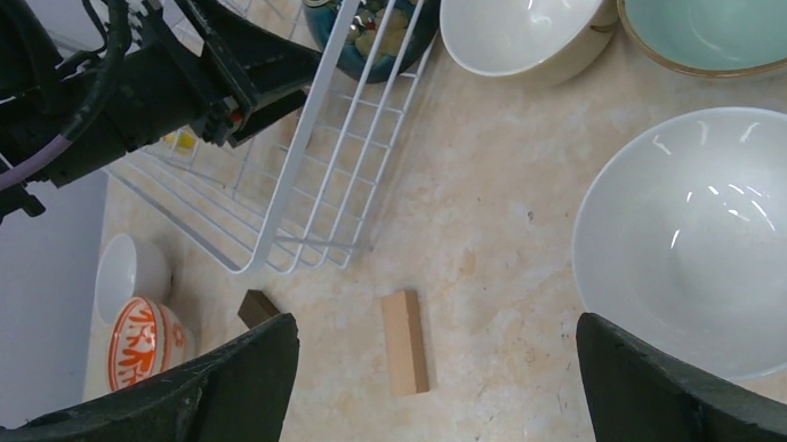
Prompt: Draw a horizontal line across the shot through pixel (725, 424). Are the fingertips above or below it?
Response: above

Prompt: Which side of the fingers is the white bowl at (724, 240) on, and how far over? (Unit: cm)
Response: right by 15.1 cm

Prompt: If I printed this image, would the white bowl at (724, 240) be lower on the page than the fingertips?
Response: no

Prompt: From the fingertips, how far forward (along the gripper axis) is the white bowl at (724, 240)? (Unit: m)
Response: approximately 0.094 m

